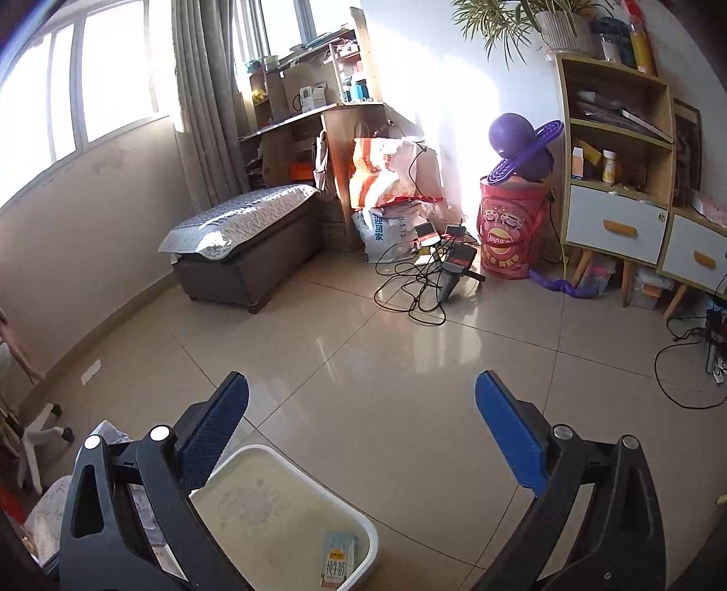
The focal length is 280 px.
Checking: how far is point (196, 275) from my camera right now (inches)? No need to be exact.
Along the camera's viewing axis, point (196, 275) is 42 in out.
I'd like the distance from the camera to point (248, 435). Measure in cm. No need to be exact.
From where the picture was taken, point (248, 435) is about 60 cm away.
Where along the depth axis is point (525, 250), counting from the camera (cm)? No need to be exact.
Measured from the camera, point (525, 250) is 86 cm away.
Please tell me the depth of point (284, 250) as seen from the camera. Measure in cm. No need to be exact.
Point (284, 250) is at a depth of 114 cm.
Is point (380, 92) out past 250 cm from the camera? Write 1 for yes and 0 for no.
0
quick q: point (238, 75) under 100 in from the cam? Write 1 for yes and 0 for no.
1
